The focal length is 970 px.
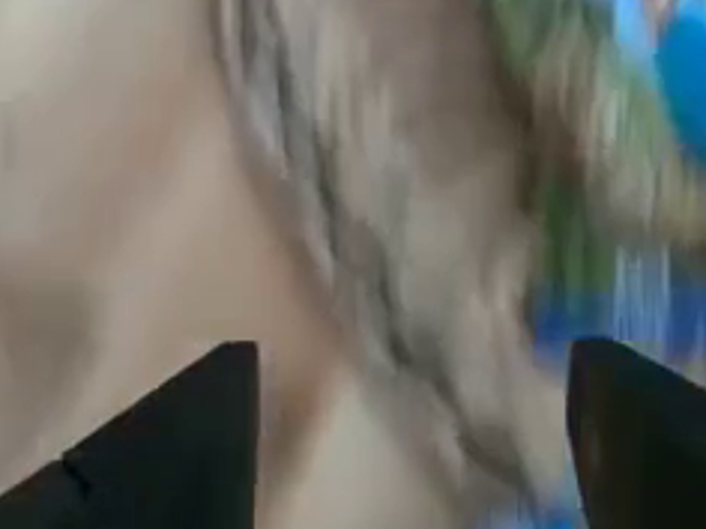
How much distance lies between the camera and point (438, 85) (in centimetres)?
22.1

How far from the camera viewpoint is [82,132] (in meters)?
0.19

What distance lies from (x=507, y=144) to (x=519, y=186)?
0.033 feet

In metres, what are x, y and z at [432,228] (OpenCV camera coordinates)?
(0.017, -0.008, 0.209)

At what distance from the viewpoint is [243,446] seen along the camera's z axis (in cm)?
9.5

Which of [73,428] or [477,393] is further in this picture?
[477,393]

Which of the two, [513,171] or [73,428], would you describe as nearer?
[73,428]

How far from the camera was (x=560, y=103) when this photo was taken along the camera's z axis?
8.31 inches

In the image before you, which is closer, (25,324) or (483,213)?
(25,324)

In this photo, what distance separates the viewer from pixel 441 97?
220 mm

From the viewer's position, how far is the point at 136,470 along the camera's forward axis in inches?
2.90

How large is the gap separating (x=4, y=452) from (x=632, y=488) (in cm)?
12.0

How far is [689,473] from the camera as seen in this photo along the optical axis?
0.08m

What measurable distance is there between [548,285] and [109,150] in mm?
97

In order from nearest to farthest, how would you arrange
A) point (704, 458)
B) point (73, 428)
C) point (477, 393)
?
point (704, 458), point (73, 428), point (477, 393)

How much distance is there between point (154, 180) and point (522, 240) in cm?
8.1

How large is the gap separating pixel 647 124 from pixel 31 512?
0.18 m

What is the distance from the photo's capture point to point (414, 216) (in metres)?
0.21

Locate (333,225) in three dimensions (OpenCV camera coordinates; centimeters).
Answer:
(-0.4, -0.8, 20.1)

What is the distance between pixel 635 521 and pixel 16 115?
147mm

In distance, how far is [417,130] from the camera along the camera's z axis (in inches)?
8.47

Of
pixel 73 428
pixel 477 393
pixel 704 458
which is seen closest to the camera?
pixel 704 458

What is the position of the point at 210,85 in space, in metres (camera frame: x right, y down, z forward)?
(-0.030, -0.038, 0.204)
